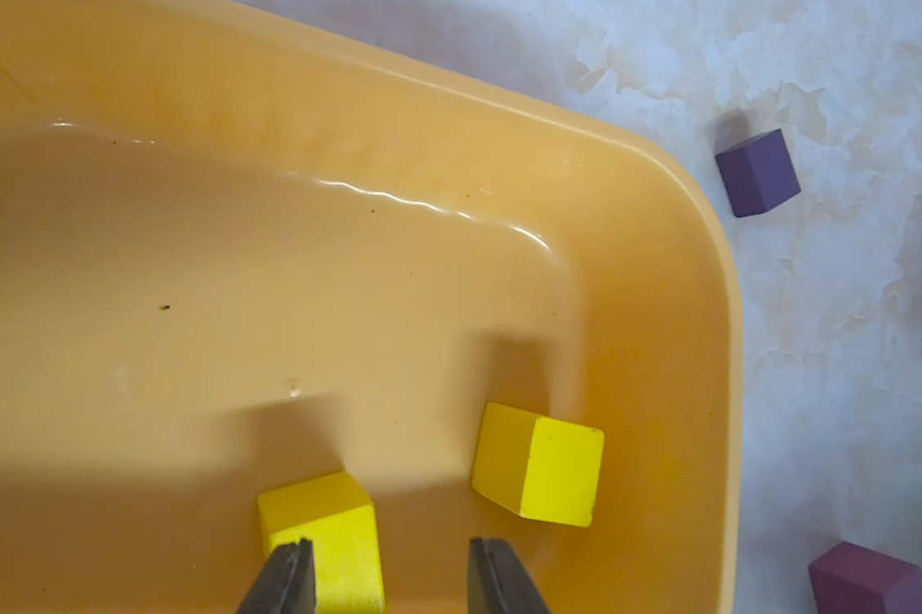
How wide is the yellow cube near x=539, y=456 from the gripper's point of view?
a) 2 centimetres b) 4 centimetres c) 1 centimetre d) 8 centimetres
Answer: b)
